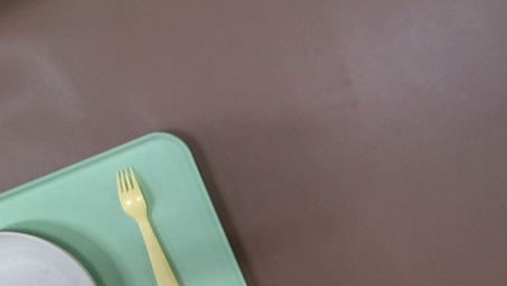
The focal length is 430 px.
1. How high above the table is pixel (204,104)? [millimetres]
0 millimetres.
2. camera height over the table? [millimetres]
452 millimetres.
